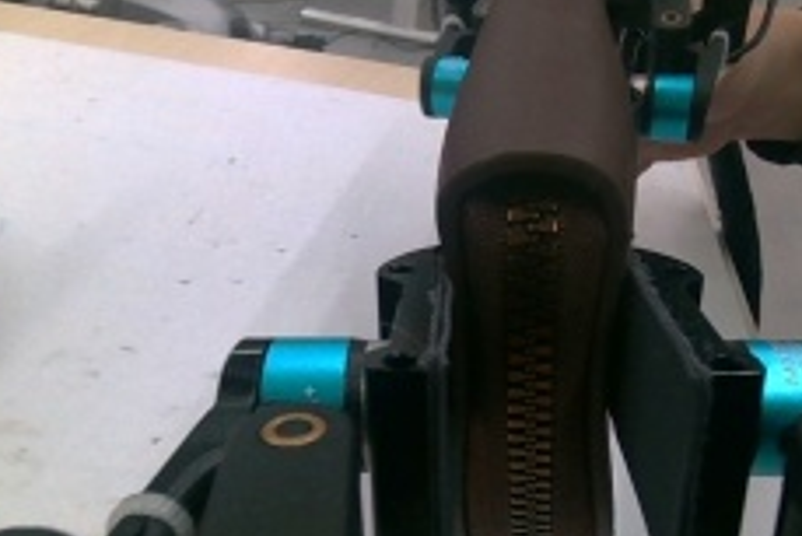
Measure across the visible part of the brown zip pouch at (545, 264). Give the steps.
Physical size ≈ 2.2 cm
Edges: (446, 264), (625, 264)
Size in pixels = 625 − 446 = 179 px
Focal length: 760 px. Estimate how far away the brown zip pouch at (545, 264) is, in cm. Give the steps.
Depth = focal length × physical size / size in pixels = 760 × 2.2 / 179 = 9.3 cm
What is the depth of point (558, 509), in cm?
10.3
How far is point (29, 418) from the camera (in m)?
0.22
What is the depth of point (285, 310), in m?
0.28
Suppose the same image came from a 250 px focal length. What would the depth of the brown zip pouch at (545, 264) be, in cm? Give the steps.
Depth = focal length × physical size / size in pixels = 250 × 2.2 / 179 = 3.1 cm
